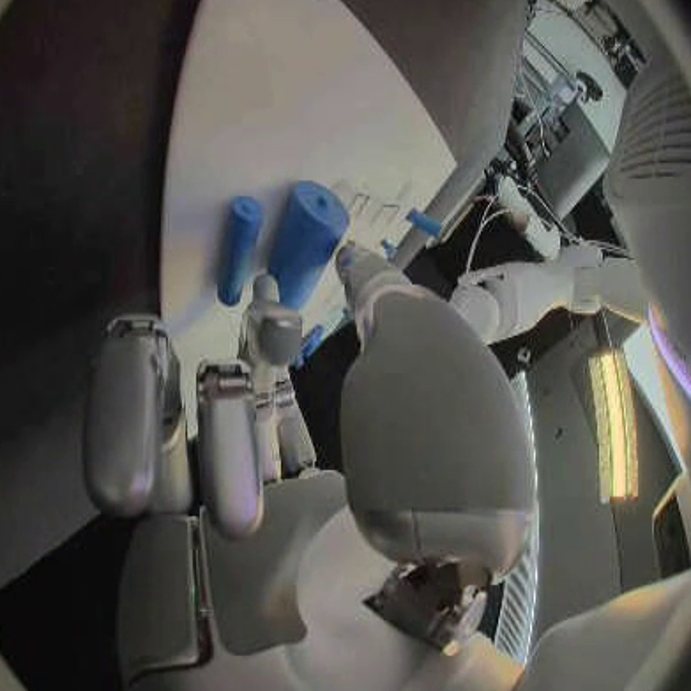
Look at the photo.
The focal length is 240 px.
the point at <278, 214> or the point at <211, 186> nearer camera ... point at <211, 186>
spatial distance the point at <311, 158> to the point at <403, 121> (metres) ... 0.083
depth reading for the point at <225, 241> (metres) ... 0.093
